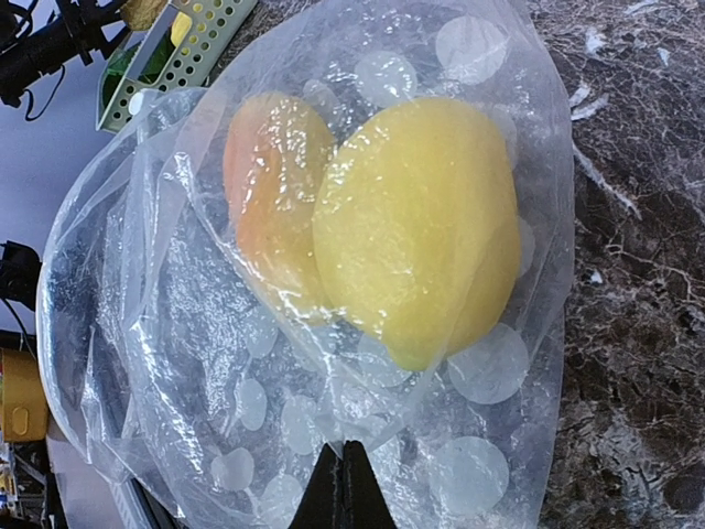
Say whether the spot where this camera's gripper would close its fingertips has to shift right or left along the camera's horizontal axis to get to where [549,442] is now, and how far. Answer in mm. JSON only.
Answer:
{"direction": "right", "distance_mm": 68}

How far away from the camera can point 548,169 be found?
0.395 ft

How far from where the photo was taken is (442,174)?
10.0cm

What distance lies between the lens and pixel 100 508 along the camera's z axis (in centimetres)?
35.0

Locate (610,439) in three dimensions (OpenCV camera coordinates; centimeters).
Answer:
(8.5, 5.5, 9.0)

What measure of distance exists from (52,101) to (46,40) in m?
0.309

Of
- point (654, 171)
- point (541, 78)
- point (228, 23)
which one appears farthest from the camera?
point (228, 23)

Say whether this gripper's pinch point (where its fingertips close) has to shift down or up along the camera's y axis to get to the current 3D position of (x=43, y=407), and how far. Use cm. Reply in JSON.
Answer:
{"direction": "down", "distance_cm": 26.5}

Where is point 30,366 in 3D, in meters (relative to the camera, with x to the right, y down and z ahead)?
(-0.692, 0.224, 0.617)

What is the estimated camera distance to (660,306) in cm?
8.9

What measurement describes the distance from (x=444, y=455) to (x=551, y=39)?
0.176 m

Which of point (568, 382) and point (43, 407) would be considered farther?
point (43, 407)

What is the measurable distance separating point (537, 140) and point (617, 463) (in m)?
0.117

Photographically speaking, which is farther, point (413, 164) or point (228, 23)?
point (228, 23)

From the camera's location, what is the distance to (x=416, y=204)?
0.325ft

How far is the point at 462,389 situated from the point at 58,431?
2.579ft

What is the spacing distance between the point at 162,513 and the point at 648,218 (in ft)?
1.205

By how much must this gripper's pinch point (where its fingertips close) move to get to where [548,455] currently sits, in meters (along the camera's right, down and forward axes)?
(0.068, 0.012, 0.009)

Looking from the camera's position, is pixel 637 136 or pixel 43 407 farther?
pixel 43 407

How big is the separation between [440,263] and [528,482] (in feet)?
0.274

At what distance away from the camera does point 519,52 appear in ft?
0.422

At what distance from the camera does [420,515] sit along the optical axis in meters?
0.121

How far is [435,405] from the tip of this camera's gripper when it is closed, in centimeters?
4.4

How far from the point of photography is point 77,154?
591 mm

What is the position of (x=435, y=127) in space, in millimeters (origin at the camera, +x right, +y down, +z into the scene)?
(27, -40, 102)

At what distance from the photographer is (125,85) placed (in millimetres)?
293

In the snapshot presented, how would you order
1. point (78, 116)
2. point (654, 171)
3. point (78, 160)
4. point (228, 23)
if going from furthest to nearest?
point (78, 160)
point (78, 116)
point (228, 23)
point (654, 171)
